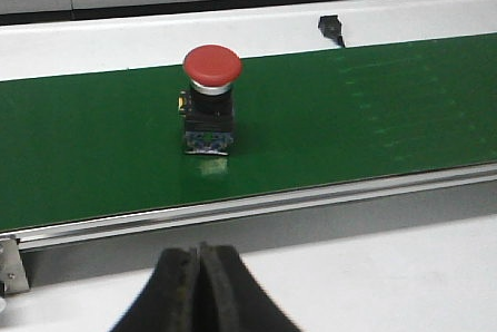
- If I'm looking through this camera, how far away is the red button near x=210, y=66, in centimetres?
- about 35.0 cm
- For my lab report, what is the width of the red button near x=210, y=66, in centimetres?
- about 3.7 cm
